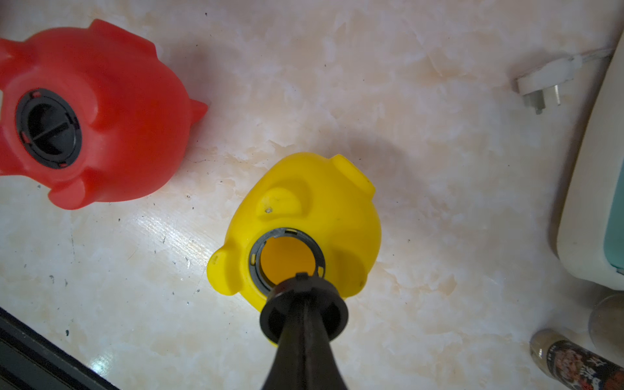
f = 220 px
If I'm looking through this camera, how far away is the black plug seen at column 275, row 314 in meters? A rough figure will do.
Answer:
0.09m
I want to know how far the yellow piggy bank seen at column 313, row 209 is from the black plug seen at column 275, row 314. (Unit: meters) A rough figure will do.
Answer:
0.05m
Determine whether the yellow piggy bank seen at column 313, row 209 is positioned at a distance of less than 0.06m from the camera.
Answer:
No
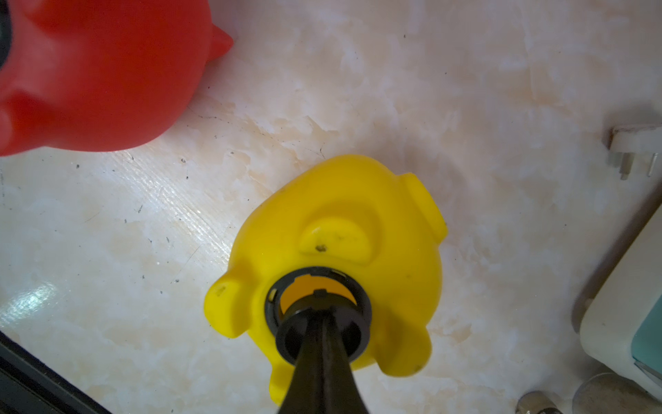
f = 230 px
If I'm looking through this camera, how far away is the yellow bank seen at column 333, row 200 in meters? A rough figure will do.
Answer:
0.10m
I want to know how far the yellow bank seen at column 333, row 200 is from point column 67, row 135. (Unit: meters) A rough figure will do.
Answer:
0.12m
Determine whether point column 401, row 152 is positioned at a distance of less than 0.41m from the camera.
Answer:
Yes
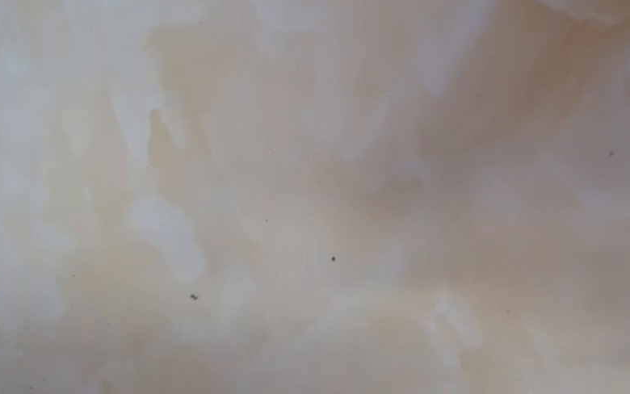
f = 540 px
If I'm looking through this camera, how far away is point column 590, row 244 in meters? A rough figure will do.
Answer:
0.12m
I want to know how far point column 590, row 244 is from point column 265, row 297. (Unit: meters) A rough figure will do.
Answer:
0.08m
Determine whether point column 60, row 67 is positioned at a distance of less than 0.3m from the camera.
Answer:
Yes
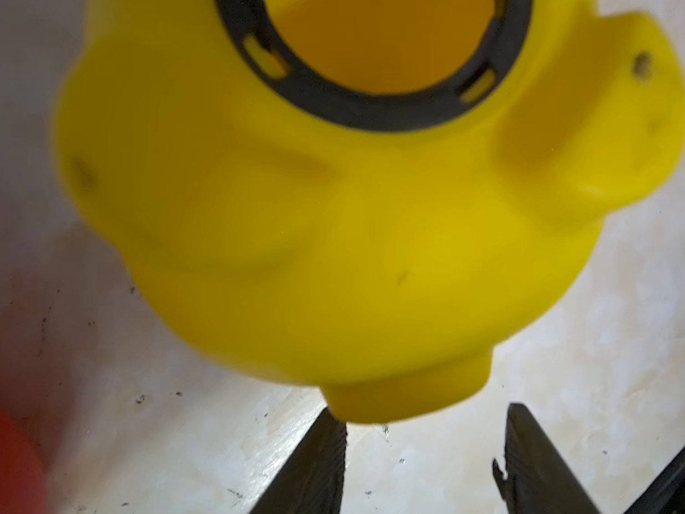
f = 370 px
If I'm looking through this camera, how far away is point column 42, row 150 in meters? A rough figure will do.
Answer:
0.14m
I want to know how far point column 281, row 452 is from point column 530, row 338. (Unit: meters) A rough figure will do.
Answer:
0.11m
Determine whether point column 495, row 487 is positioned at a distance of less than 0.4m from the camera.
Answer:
Yes
